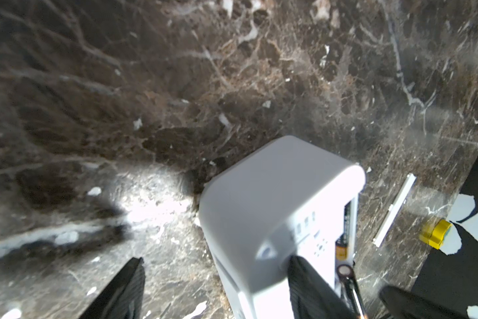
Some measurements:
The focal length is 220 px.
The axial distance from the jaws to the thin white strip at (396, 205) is 15.5 centimetres.
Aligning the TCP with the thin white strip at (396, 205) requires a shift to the right.
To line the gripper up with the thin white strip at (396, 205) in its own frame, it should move 23.5 centimetres right and 11.0 centimetres down.
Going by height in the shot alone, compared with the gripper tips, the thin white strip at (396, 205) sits higher.
